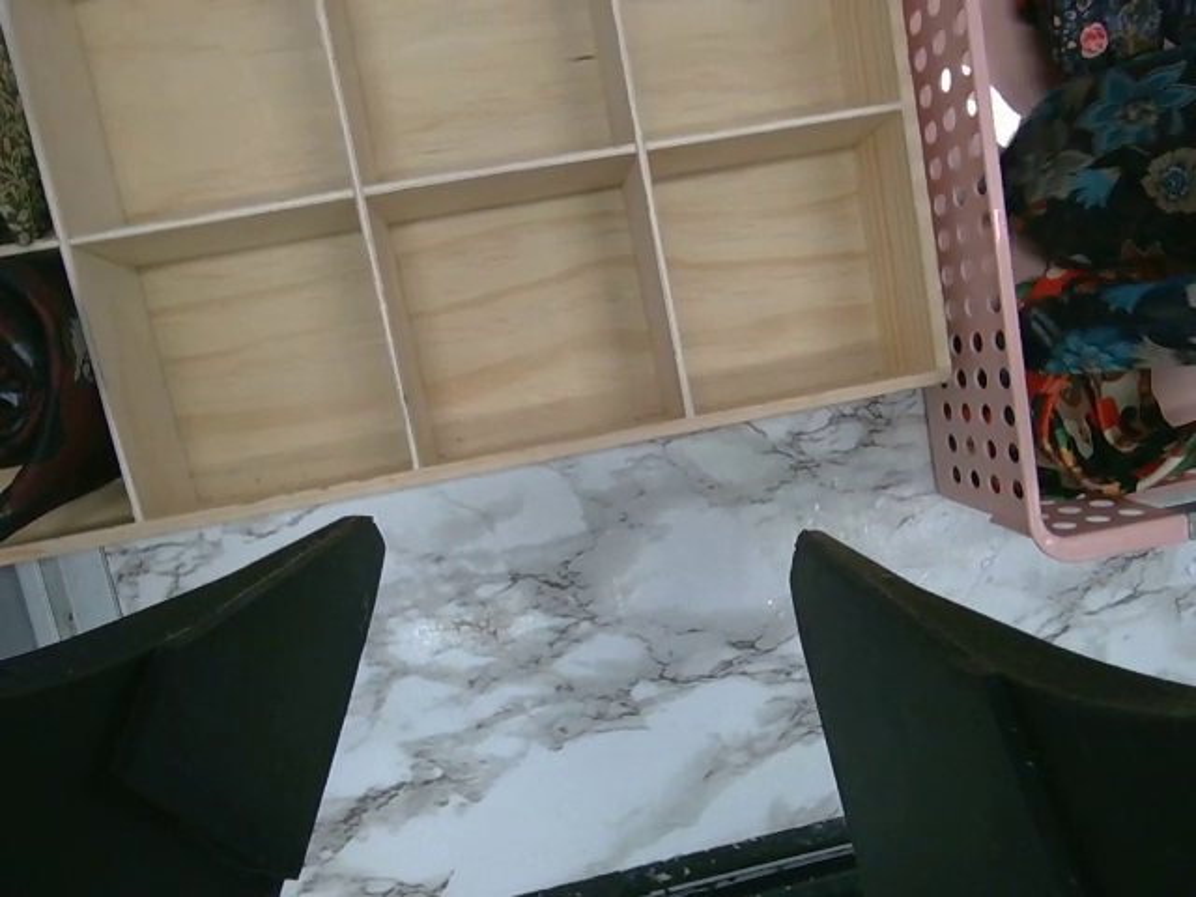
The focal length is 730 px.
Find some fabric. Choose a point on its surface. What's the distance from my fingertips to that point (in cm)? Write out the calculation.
Where the fingertips would meet: pixel (571, 549), depth: about 14.9 cm
Fabric: pixel (1097, 167), depth: about 28.6 cm
Forward = object depth - fingertip depth = 28.6 - 14.9 = 13.7 cm
Right of the fingertips: about 20.2 cm
Down from the fingertips: about -13.4 cm
Distance = sqrt(forward^2 + right^2 + down^2) = sqrt(13.7^2 + 20.2^2 + (-13.4)^2) = 27.8 cm
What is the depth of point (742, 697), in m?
0.360
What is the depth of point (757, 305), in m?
0.339
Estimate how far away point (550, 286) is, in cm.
33.2
